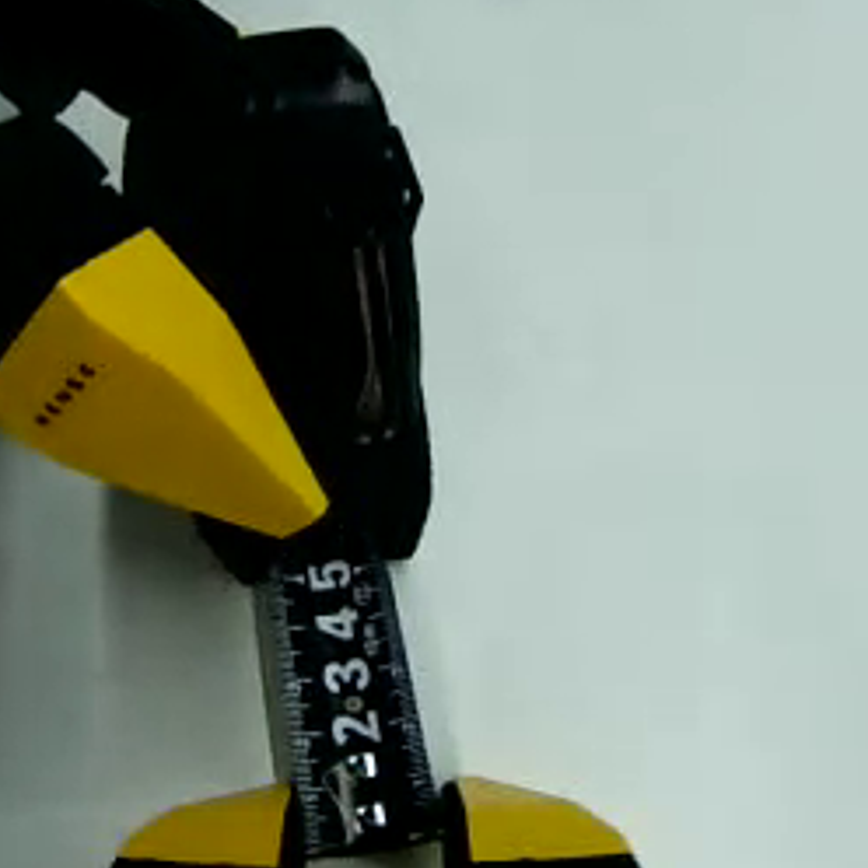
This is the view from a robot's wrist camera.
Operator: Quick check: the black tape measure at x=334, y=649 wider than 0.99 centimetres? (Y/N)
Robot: Y
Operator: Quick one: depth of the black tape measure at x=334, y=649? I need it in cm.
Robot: 13.1 centimetres
